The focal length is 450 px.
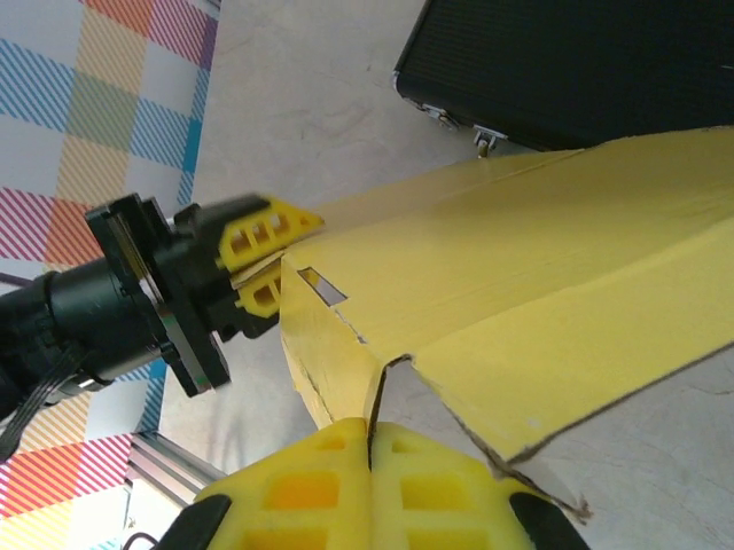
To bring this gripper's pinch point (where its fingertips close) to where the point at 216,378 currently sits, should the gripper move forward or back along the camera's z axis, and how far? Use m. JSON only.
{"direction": "forward", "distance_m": 0.118}

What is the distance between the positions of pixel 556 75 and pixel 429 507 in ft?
1.08

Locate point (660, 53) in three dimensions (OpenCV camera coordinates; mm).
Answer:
(187, -141, 280)

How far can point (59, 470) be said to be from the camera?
0.64m

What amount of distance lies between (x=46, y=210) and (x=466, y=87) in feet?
1.81

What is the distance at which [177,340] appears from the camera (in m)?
0.20

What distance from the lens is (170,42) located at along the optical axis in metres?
0.69

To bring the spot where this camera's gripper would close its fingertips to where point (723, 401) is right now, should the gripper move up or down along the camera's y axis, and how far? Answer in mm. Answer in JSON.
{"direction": "down", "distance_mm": 48}

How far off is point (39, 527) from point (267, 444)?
0.38 meters

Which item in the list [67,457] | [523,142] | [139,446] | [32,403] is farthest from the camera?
[139,446]

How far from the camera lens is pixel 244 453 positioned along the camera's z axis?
564mm

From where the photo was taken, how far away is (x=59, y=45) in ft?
1.90

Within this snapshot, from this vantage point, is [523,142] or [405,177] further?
[405,177]

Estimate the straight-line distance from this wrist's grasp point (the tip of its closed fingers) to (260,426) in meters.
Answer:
0.50

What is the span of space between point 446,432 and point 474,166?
0.24m

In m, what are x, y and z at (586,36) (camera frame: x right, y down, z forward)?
(0.155, -0.166, 0.307)

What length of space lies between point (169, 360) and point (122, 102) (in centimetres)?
58.9

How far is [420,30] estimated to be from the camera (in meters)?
0.39

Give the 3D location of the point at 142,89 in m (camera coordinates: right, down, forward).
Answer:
(-0.327, -0.279, 0.667)

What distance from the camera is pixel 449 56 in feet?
1.21

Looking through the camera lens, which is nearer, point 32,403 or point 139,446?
point 32,403

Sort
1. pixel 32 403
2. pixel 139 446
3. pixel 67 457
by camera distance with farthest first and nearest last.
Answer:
pixel 139 446 → pixel 67 457 → pixel 32 403

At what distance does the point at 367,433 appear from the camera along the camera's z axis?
0.08m

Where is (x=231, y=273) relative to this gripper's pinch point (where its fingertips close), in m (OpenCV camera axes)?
(-0.061, -0.037, 0.114)

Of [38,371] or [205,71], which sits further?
[205,71]

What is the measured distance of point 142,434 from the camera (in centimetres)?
72.5

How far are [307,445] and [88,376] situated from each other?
17.0 centimetres
